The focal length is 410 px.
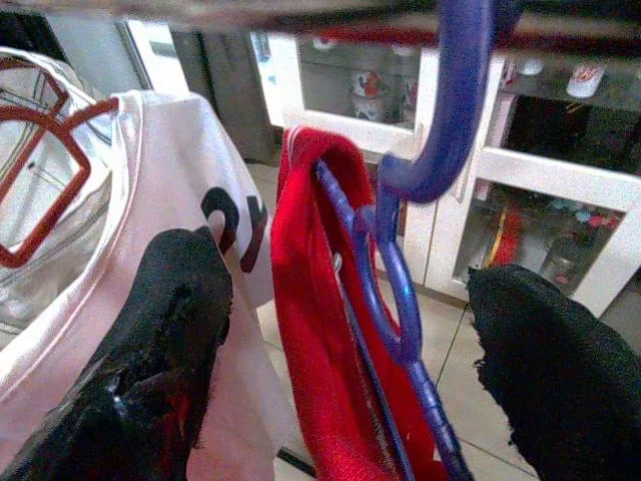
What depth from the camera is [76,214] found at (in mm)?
251

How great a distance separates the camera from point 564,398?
72 millimetres

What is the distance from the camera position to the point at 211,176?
1.172 feet

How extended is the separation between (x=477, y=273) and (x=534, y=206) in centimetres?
71.5

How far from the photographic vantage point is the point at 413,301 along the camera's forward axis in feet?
0.29

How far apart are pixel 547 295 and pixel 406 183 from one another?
0.127 feet

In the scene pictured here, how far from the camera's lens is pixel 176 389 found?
0.06 meters

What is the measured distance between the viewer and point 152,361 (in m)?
0.06

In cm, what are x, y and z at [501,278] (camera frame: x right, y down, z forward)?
(4.1, 1.0, 9.2)

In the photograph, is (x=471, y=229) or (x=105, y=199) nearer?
(x=105, y=199)

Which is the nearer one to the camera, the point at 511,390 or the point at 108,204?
the point at 511,390

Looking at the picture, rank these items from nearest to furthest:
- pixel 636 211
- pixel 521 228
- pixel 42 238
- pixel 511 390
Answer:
pixel 511 390 < pixel 42 238 < pixel 636 211 < pixel 521 228

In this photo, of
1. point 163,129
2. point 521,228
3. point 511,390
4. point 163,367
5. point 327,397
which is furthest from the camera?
point 521,228

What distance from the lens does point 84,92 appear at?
29.9cm

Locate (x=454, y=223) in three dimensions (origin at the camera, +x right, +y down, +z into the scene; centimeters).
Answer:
(25.9, -2.1, 78.4)

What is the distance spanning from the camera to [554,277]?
0.82 metres

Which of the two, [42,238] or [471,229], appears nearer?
[42,238]

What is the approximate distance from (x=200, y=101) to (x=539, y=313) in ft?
1.06

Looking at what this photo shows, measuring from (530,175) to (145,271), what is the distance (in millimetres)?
671

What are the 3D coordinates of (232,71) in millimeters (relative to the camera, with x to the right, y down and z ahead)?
(-243, -449, 1108)

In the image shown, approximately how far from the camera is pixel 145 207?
274 mm

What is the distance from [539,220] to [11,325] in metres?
0.78

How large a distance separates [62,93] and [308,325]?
0.27 meters
